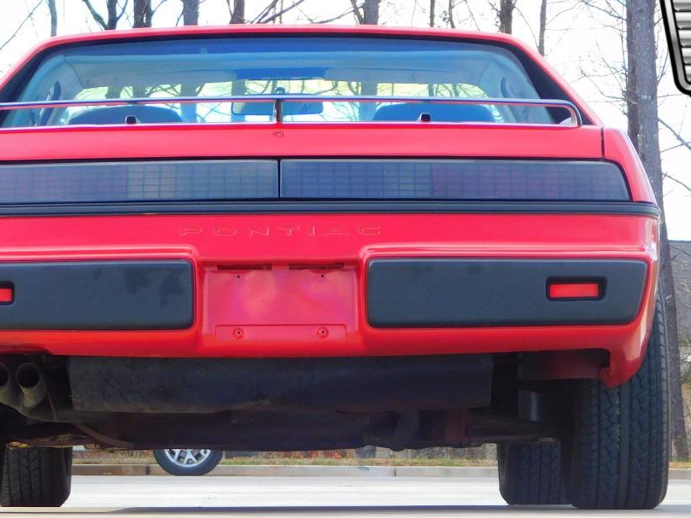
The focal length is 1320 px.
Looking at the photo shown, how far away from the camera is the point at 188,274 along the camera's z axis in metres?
3.35

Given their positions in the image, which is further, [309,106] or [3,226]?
[309,106]

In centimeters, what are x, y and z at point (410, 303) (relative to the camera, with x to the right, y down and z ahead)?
(16, 11, 337)

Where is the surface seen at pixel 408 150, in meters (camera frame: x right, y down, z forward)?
(0.17, -0.29, 3.53)

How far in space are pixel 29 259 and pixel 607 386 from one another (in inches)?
67.7

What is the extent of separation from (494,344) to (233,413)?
109 cm

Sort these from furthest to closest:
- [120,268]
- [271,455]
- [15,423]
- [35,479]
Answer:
[271,455] > [35,479] > [15,423] > [120,268]

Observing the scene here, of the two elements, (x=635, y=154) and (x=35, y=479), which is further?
(x=35, y=479)

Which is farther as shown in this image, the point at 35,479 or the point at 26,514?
the point at 35,479

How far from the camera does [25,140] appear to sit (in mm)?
3526

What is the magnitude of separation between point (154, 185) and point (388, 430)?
1372mm

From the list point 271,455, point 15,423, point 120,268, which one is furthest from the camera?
point 271,455

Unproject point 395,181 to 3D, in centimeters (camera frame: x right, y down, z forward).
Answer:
(13, -21, 349)

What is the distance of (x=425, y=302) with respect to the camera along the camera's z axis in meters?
3.37

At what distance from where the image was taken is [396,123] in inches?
141

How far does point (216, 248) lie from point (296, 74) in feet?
3.60

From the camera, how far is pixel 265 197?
344 centimetres

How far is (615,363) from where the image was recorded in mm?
3706

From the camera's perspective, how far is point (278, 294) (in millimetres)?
3403

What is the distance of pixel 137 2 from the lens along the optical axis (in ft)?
70.8

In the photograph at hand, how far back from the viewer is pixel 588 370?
3778mm

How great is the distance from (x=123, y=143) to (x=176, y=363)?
2.09ft

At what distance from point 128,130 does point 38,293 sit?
0.52m
